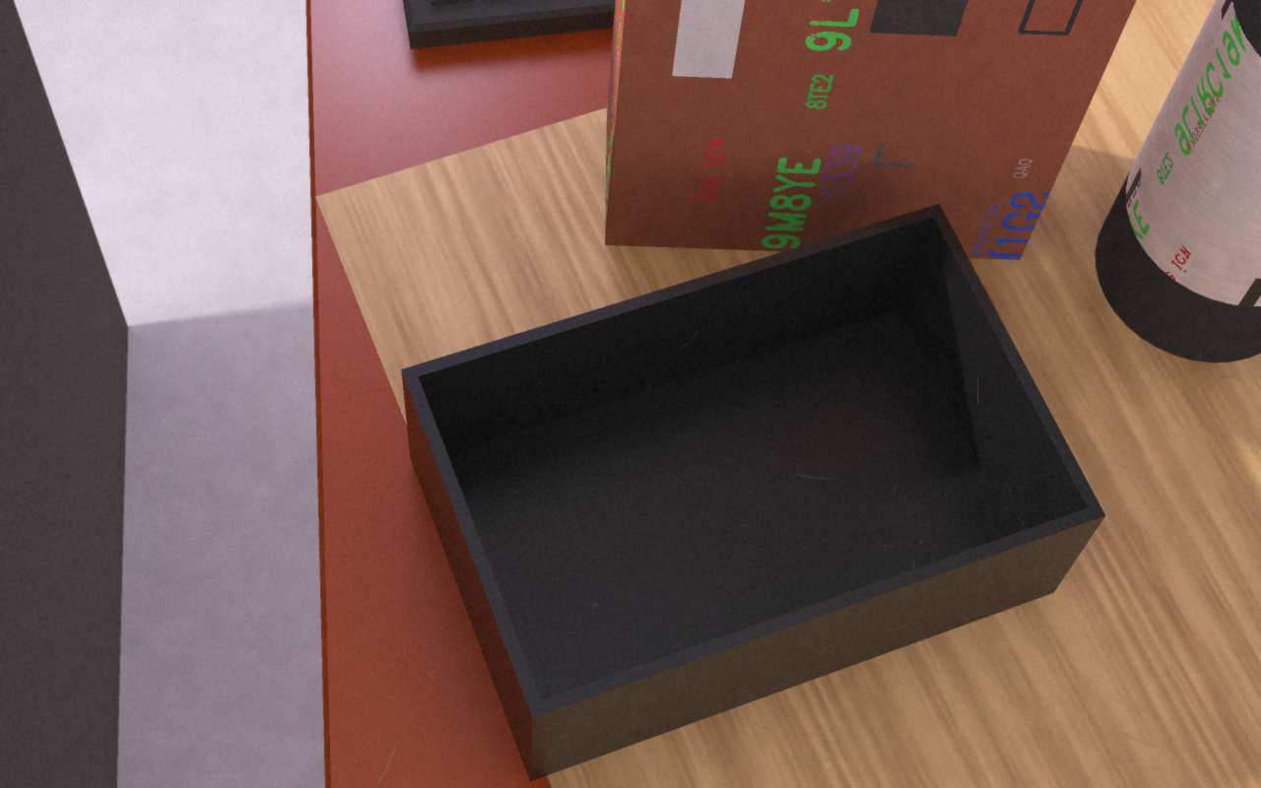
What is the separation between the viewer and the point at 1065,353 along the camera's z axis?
689mm

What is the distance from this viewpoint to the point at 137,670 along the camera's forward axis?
5.045 ft

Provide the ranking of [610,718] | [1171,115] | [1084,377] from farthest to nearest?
[1084,377], [1171,115], [610,718]

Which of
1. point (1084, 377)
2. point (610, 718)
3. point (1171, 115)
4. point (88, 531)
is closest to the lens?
point (610, 718)

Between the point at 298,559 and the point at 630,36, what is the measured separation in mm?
1060

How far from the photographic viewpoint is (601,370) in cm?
64.3

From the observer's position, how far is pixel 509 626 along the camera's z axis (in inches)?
22.20

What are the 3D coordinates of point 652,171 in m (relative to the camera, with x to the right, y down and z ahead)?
(0.007, -0.074, 0.656)

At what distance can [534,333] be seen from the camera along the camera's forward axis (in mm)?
608

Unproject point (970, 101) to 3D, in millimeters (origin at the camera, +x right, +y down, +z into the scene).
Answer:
(108, -92, 620)

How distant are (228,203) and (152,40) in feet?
0.640

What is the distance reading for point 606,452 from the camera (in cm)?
65.8

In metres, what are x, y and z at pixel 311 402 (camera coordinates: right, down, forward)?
(-0.269, 0.007, 1.653)

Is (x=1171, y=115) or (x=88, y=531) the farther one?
(x=88, y=531)

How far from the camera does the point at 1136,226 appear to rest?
0.664 metres

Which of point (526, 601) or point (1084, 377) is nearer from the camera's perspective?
point (526, 601)

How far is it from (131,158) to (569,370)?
1.216 m

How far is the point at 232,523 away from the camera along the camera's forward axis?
1.599 meters

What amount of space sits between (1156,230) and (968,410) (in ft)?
0.281

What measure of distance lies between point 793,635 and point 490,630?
90 millimetres

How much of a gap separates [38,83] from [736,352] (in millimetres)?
838

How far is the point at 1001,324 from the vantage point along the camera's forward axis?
61.9cm

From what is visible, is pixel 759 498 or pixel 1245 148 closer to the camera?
pixel 1245 148
